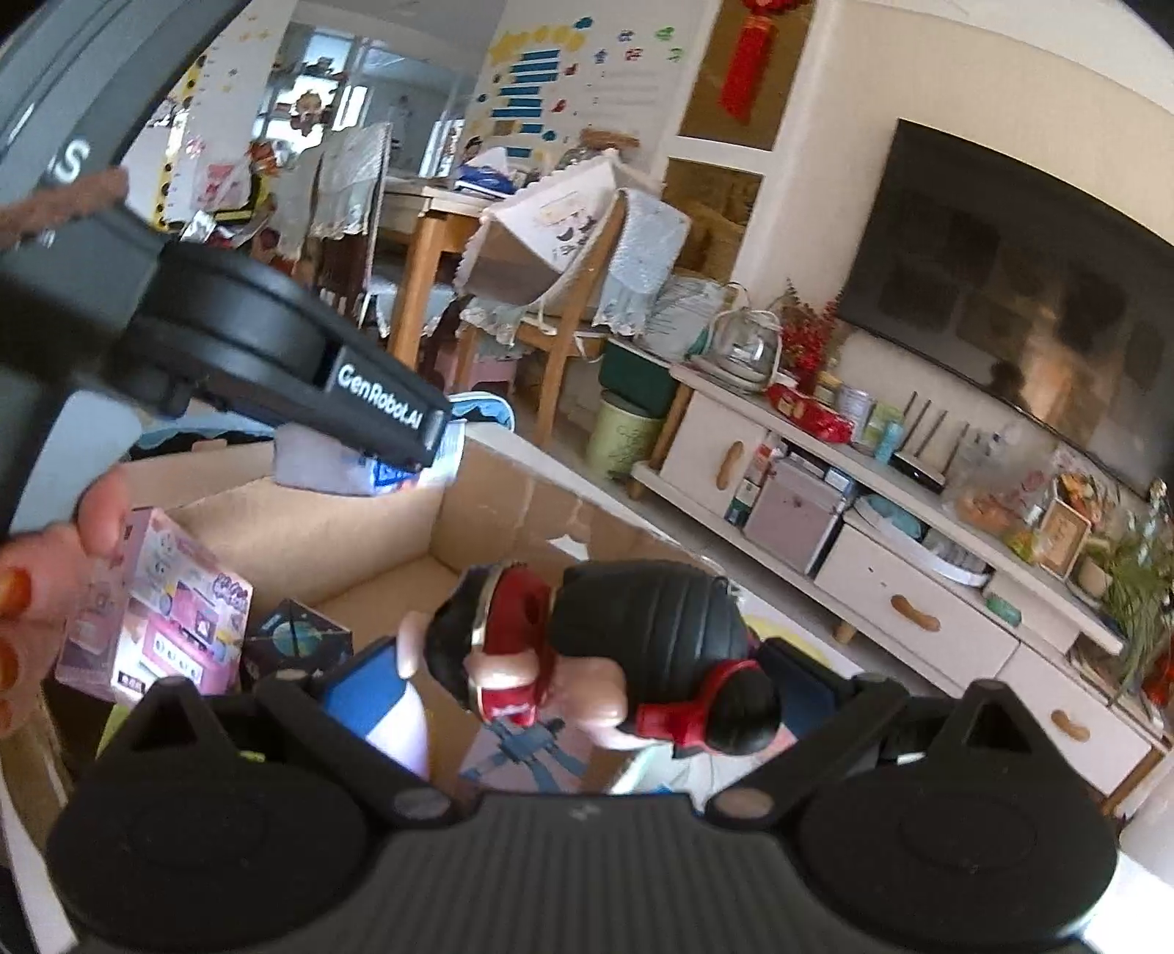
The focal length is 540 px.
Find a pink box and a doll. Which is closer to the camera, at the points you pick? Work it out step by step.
Pink box: pixel (161, 610), depth ≈ 14.6 cm
Doll: pixel (642, 650), depth ≈ 9.1 cm
Compare the depths: 9.1 < 14.6
Closer to the camera: doll
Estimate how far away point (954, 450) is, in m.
1.196
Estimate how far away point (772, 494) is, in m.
1.274
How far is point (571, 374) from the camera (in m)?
1.878
